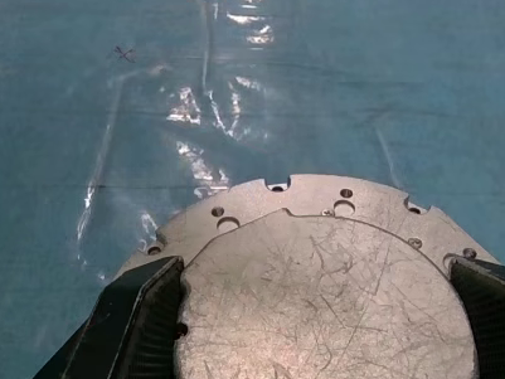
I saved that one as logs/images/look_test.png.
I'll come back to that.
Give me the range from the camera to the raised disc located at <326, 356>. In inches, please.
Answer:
Around 3.2 inches
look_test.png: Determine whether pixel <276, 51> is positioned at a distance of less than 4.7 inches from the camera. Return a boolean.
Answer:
False
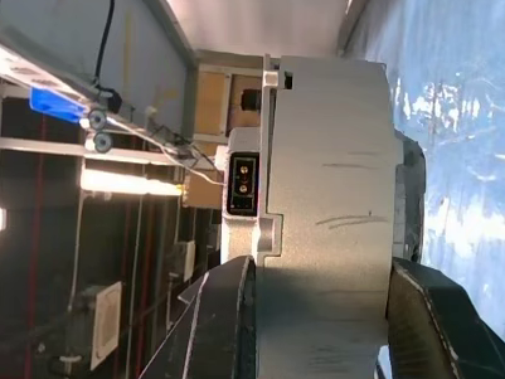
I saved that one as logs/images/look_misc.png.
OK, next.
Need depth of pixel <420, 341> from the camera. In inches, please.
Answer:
Around 3.0 inches
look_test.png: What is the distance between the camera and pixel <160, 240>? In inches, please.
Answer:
Around 4.3 inches
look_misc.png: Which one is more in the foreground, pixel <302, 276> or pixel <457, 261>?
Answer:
Pixel <302, 276>
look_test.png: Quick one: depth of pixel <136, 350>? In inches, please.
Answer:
Around 2.7 inches
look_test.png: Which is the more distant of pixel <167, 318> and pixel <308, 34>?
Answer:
Pixel <308, 34>
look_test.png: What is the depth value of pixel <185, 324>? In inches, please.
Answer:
Around 3.4 inches
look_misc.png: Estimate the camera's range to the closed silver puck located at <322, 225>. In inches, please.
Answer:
Around 3.6 inches
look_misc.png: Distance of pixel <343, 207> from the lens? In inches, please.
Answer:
Around 3.6 inches
